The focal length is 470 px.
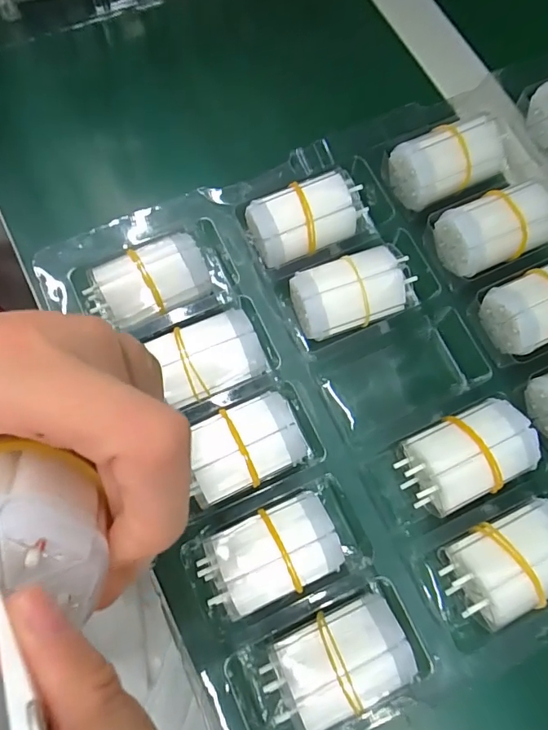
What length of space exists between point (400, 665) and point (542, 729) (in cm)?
19.4

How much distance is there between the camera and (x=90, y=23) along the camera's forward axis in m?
0.339

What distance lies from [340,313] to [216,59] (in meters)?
0.269

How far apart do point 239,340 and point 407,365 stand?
0.337ft

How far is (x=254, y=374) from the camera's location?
0.247 meters

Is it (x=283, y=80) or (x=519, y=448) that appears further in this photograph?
(x=283, y=80)

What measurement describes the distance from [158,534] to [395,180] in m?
0.264

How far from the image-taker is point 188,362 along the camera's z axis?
23.8 cm

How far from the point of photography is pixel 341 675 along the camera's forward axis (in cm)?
20.0

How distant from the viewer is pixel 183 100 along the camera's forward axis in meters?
0.396

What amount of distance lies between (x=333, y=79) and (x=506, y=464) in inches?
13.44

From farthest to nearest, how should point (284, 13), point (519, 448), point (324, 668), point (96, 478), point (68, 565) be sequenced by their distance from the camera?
point (284, 13)
point (519, 448)
point (324, 668)
point (96, 478)
point (68, 565)

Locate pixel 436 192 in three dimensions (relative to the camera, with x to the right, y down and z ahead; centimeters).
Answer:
(9.6, -10.2, 27.8)

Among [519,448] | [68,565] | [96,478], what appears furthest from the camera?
[519,448]

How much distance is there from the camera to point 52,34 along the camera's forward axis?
0.337 metres

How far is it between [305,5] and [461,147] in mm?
204

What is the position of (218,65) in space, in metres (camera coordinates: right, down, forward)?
(-0.046, -0.244, 0.385)

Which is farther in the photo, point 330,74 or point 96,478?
point 330,74

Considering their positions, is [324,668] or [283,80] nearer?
[324,668]

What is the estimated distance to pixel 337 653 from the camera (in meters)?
0.205

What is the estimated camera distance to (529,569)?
0.692 ft

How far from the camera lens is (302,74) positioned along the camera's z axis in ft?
1.290

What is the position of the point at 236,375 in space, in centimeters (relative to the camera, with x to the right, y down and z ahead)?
(-2.0, 0.5, 24.4)
